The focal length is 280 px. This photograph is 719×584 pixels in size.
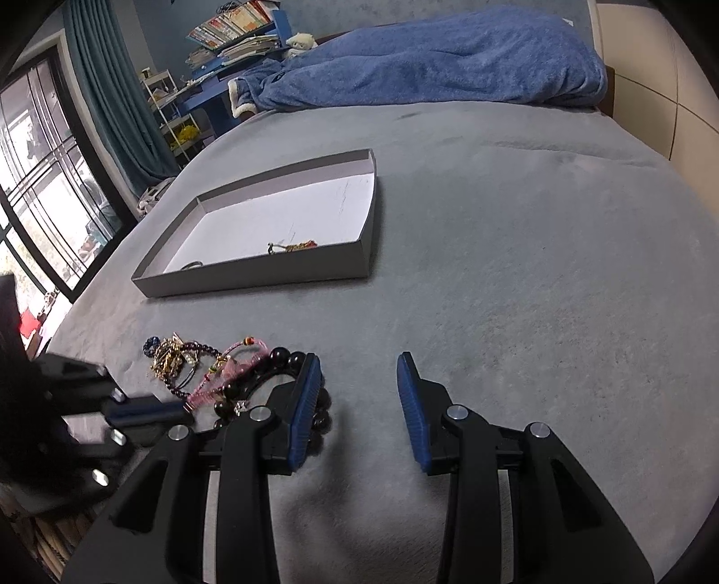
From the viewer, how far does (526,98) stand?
0.54m

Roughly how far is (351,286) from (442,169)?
0.22 metres

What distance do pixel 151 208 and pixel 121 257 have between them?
1.25 meters

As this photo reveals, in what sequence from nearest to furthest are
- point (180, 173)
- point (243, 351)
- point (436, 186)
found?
point (243, 351) < point (436, 186) < point (180, 173)

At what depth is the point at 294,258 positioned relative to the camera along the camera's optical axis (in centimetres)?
20.9

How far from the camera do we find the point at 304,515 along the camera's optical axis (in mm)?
112

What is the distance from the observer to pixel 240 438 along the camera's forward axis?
6.3 centimetres

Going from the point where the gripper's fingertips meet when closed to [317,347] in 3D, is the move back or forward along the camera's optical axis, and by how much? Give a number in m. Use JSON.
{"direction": "forward", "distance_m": 0.058}

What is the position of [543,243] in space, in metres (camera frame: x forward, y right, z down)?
(0.201, 0.165, -0.045)

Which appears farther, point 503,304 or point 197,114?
point 197,114

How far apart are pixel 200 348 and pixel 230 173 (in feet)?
1.54

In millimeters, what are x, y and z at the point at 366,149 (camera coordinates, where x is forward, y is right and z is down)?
(313, 13, -181)

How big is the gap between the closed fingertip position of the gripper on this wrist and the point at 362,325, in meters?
0.06

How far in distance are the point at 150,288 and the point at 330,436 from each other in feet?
0.90

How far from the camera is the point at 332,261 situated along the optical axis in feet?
0.69

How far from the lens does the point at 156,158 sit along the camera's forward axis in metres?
1.50

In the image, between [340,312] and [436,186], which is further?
[436,186]

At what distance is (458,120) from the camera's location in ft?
1.54

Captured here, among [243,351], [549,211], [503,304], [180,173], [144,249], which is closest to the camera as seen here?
[503,304]

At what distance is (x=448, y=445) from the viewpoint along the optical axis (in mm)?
66

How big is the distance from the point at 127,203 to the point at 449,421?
2.38 meters

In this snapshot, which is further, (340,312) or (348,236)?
(348,236)

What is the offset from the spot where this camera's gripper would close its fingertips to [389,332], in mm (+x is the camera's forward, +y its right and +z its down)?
(53, 21, -11)

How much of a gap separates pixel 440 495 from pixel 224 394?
0.15 meters

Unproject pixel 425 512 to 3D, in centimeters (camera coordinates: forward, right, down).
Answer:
(10.2, 3.5, 10.9)

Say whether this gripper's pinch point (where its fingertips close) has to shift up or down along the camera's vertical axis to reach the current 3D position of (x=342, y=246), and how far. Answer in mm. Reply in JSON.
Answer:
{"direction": "up", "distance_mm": 71}

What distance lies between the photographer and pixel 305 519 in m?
0.11
